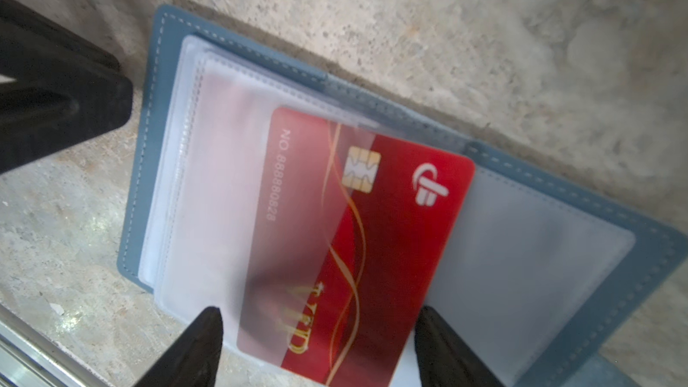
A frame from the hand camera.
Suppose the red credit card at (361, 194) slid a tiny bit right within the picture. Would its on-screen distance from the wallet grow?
no

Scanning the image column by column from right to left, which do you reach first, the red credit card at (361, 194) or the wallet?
the wallet

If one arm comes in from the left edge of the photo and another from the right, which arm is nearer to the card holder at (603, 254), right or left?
right

